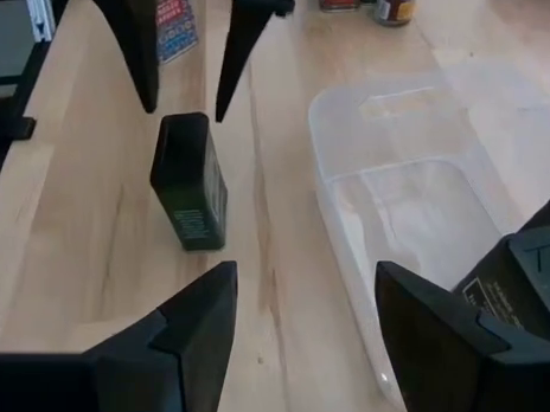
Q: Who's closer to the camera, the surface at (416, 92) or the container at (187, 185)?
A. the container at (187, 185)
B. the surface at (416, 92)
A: A
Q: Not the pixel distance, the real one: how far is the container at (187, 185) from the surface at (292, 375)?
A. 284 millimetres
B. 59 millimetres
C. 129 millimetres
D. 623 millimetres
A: C
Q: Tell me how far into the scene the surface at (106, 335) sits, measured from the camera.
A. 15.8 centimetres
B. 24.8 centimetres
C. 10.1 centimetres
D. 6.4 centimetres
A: B
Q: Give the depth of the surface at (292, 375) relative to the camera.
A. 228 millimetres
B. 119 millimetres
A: A
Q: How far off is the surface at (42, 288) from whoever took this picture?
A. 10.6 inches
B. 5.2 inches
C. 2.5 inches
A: A
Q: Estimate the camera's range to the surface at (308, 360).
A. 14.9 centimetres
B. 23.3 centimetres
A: B
